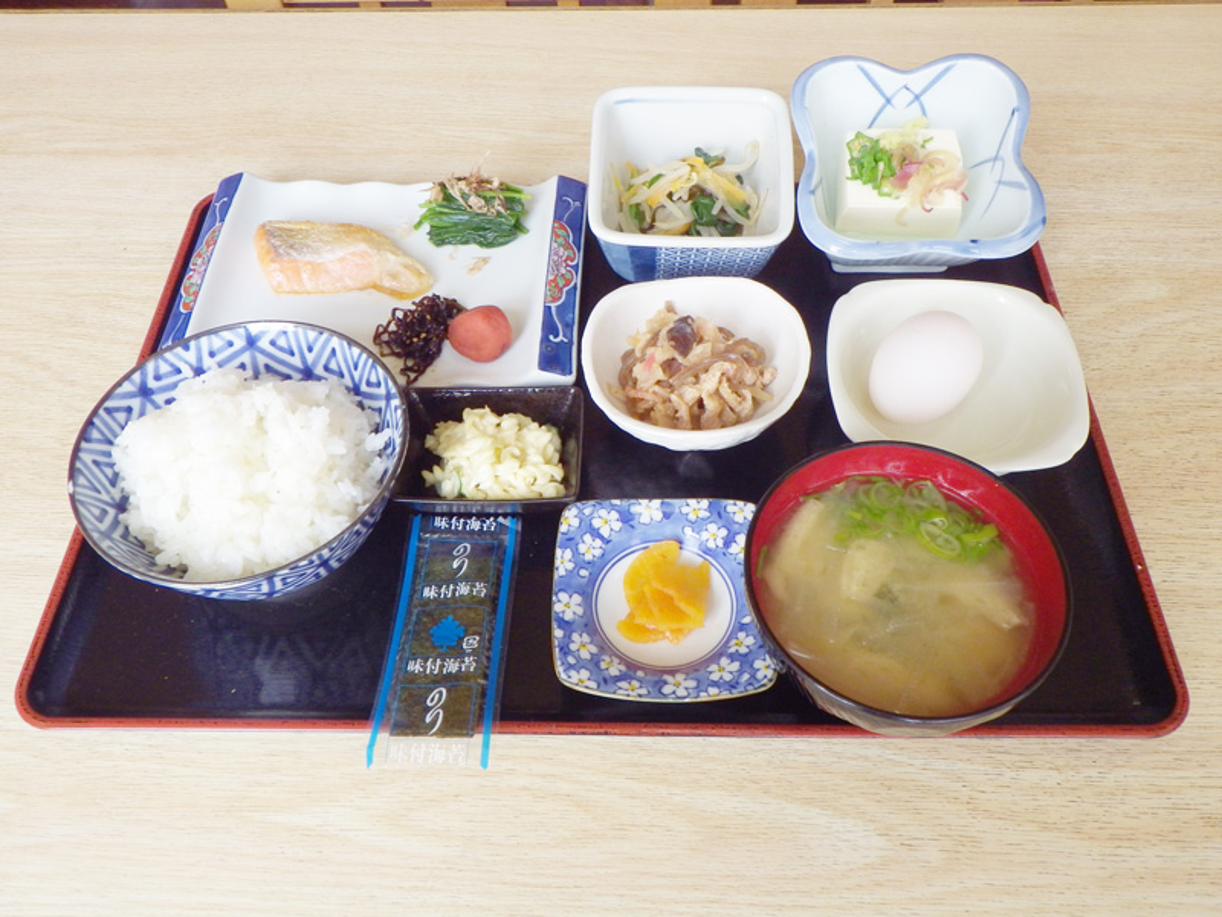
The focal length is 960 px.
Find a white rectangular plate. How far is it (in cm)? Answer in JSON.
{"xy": [454, 271], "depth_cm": 46.7}
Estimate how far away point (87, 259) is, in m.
0.48
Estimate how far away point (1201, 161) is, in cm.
49.7
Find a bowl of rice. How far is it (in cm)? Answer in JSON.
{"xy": [240, 459], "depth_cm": 36.3}
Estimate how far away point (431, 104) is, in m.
0.55
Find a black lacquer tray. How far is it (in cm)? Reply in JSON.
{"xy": [356, 604], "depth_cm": 36.8}
